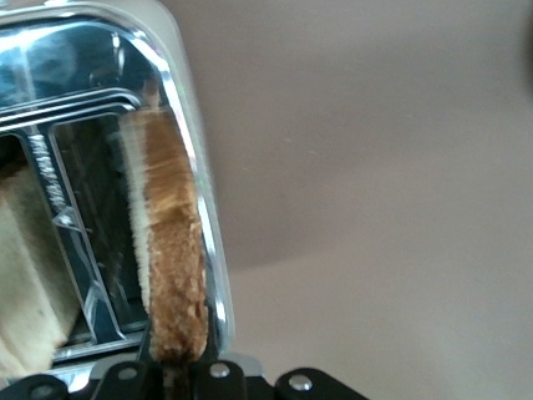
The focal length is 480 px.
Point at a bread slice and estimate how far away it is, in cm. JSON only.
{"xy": [165, 214], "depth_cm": 13.3}
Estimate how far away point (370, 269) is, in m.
0.507
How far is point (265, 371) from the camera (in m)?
0.540
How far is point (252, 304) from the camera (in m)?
0.512
